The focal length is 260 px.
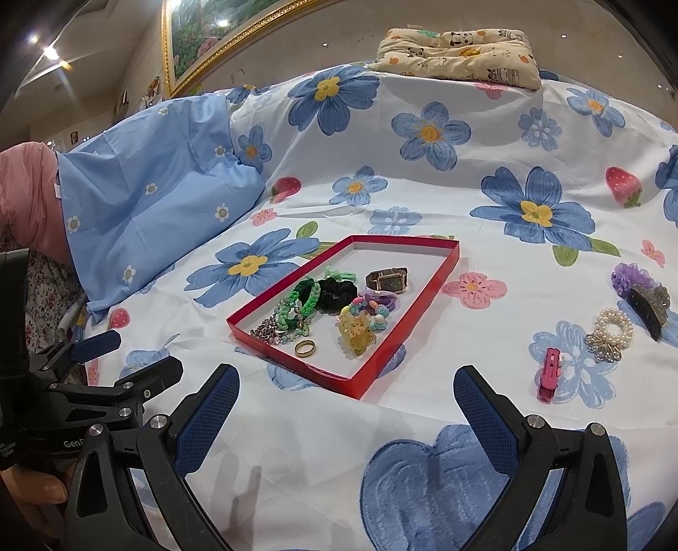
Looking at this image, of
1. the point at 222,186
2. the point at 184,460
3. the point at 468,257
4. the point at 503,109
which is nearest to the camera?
the point at 184,460

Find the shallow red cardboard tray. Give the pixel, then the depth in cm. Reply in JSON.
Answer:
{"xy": [428, 297], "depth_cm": 28.8}

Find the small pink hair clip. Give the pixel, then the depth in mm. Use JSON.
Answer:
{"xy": [549, 375], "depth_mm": 164}

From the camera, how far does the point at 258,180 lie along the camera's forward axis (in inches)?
29.54

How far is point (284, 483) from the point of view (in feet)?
0.43

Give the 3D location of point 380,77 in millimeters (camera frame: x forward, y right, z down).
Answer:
(471, 88, -517)

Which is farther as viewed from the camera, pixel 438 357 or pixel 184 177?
pixel 184 177

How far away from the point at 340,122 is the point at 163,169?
605 mm

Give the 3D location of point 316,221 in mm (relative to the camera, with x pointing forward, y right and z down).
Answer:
(594, -64, -161)

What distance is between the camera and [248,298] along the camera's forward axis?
38.6 centimetres

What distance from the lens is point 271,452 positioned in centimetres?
15.0

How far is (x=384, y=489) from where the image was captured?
0.12 metres

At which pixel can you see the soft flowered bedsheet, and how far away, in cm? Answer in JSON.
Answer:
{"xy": [322, 446], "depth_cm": 15.0}

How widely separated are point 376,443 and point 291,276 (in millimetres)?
300

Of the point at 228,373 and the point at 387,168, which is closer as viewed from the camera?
the point at 228,373

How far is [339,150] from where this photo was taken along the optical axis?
0.61 m

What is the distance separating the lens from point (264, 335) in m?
0.30

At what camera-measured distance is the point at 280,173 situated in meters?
0.73

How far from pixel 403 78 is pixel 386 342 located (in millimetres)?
604

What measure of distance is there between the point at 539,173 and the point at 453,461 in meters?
0.60
